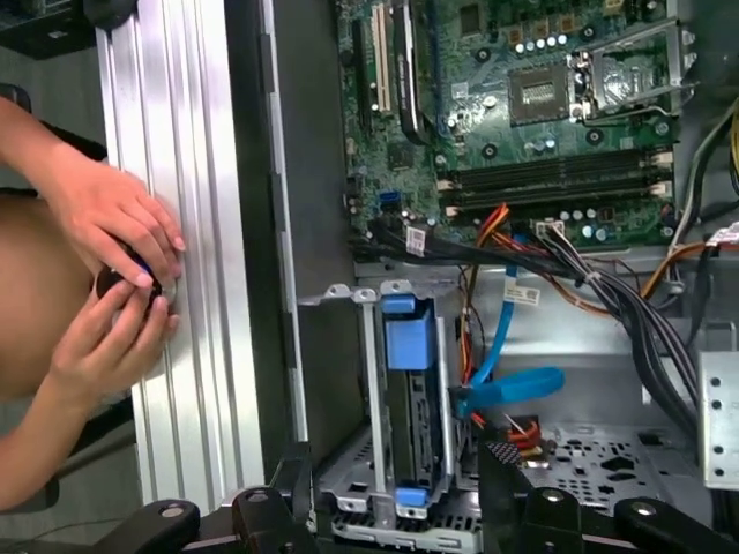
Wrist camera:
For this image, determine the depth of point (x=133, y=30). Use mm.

It's roughly 485 millimeters from the lens.

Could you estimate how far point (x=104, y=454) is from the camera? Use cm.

134.4 centimeters.

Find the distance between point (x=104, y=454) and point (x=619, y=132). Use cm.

Around 152.9 centimeters.

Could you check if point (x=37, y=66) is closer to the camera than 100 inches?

Yes.

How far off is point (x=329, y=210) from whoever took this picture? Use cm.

I'd say 34.4 centimeters.

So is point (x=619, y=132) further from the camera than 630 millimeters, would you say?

No.

